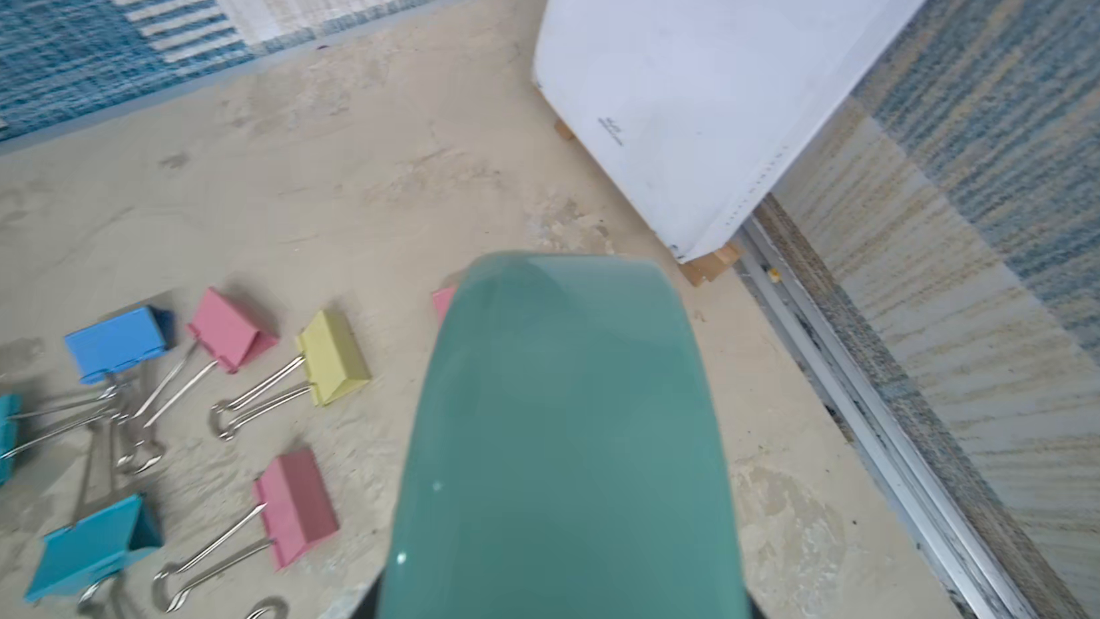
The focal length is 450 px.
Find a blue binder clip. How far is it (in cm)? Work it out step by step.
Position in the image: (93, 548)
Endpoints: (72, 525), (101, 580)
Span in pixels = sqrt((101 - 72)**2 + (580 - 525)**2) = 62 px
Physical span ~ 3.4 cm
Distance = focal length * physical span / span in pixels = 450 * 3.4 / 62 = 24.7 cm
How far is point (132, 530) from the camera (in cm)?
25.5
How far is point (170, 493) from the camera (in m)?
0.279
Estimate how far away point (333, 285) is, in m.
0.335
